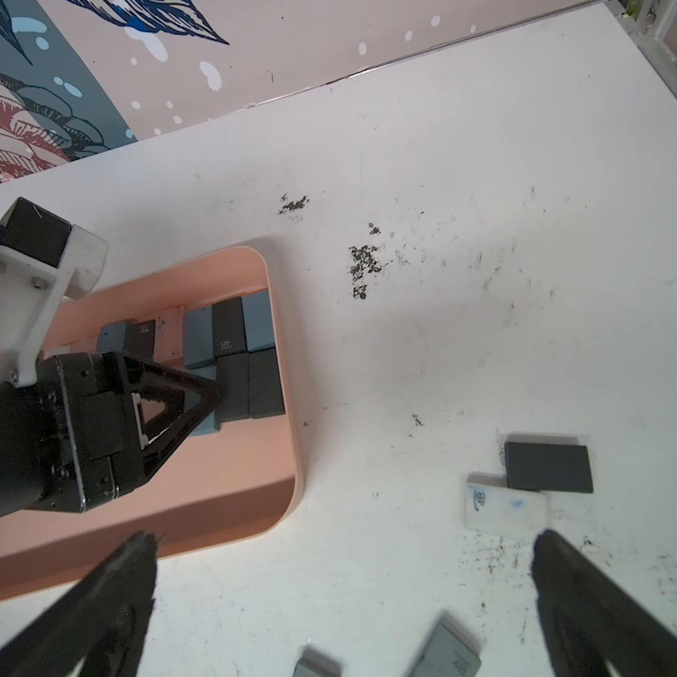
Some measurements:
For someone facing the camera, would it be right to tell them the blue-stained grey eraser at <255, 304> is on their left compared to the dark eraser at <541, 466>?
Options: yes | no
no
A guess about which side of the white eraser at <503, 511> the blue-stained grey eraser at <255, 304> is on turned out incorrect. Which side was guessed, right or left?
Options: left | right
right
